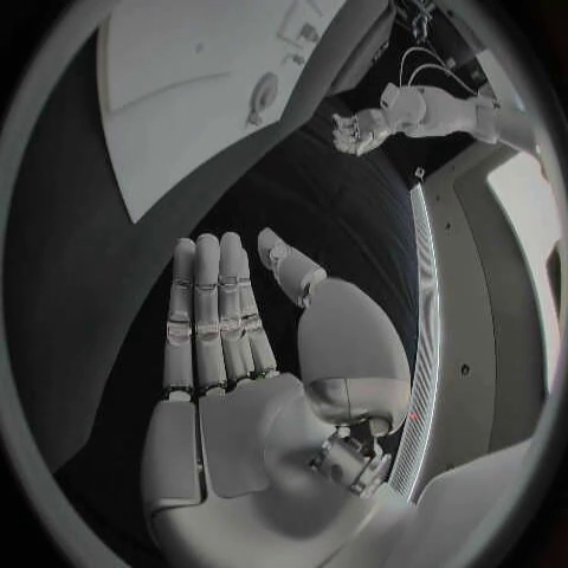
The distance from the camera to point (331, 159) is 118 centimetres.
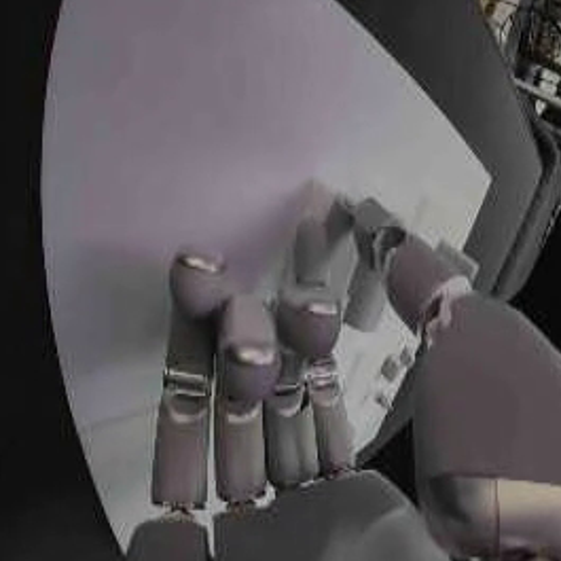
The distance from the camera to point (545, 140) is 62 centimetres.
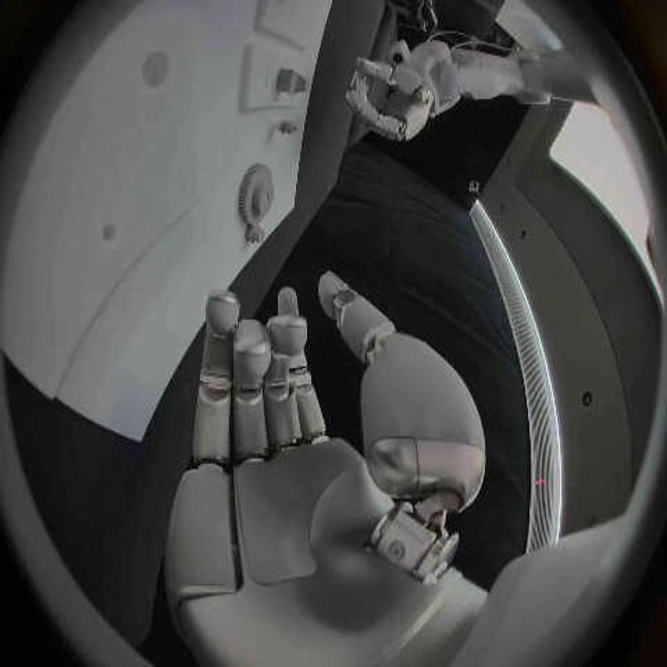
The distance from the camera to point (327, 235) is 107 centimetres.
